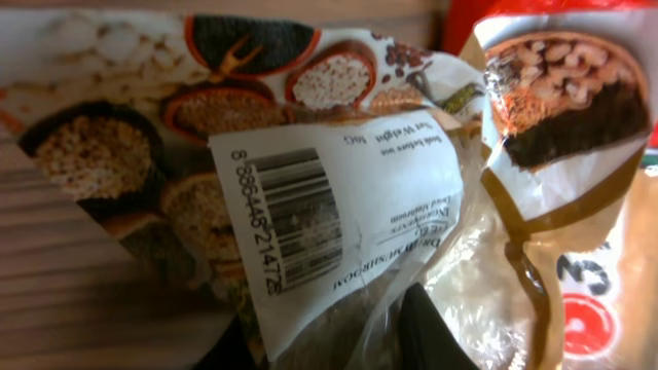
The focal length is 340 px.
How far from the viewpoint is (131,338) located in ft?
0.335

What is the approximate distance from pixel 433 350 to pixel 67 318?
10.5cm

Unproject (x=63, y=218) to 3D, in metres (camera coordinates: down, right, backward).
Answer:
(0.010, -0.079, -0.097)

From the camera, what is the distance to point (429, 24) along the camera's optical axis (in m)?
0.118

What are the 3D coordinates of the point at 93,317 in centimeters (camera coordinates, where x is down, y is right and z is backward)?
(4.0, -7.2, -10.0)

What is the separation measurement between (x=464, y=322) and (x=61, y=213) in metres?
0.128

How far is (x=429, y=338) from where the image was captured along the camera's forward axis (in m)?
0.065

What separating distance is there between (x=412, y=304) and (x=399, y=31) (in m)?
0.090

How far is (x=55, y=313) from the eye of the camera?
0.321ft

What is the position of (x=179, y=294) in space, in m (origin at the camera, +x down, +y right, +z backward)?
(0.034, -0.047, -0.104)

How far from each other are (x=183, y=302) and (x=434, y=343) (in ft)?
0.257

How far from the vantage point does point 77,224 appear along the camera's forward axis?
9.8 cm

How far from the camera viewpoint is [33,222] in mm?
96

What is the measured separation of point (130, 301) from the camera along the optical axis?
0.333 ft

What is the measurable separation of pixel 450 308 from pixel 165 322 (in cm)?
9.0

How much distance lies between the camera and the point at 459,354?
5.9 centimetres

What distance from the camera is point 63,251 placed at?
0.320 ft

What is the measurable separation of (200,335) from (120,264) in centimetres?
3.3
